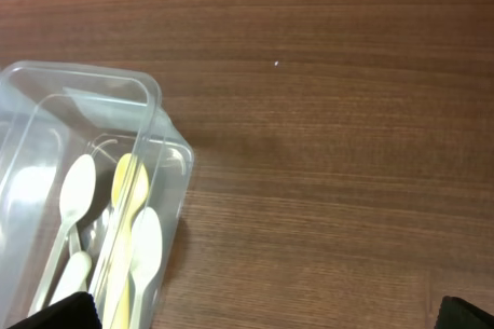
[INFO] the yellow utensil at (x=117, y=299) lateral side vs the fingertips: Left
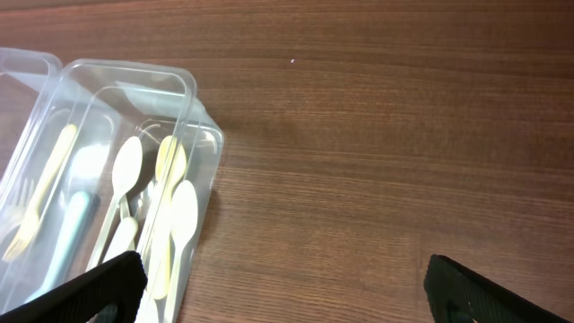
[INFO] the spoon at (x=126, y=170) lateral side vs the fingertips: Left
